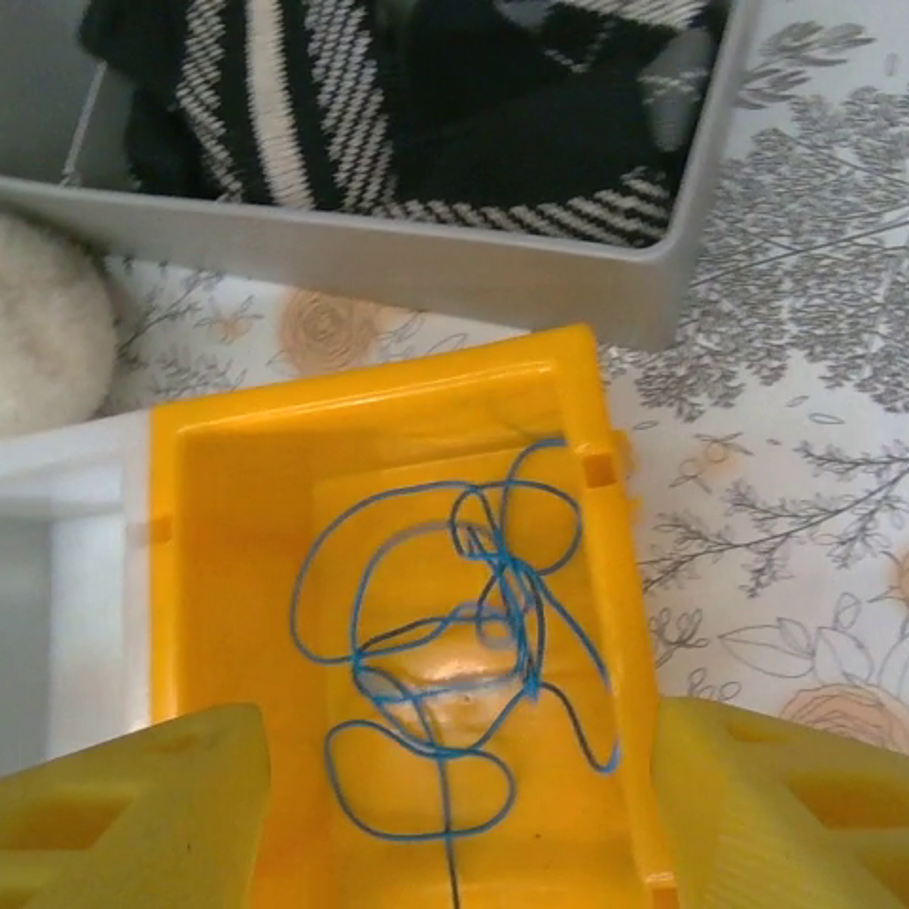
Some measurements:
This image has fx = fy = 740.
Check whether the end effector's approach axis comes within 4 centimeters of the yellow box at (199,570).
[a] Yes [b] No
[b] No
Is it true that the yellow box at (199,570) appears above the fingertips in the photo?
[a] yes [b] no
[a] yes
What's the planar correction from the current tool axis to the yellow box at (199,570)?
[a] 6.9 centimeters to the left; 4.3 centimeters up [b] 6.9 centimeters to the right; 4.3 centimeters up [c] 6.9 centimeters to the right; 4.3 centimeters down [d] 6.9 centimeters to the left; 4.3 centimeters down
[d] 6.9 centimeters to the left; 4.3 centimeters down
